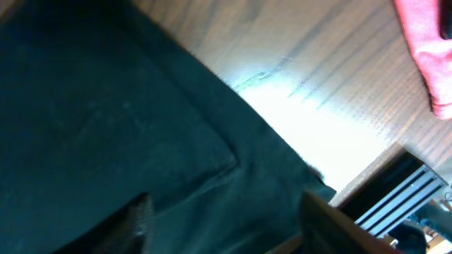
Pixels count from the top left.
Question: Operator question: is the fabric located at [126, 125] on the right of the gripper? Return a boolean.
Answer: false

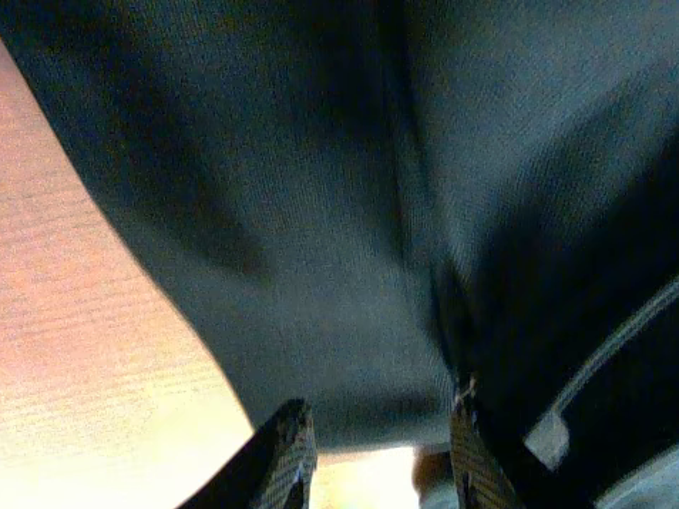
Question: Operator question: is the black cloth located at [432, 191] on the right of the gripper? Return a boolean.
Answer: true

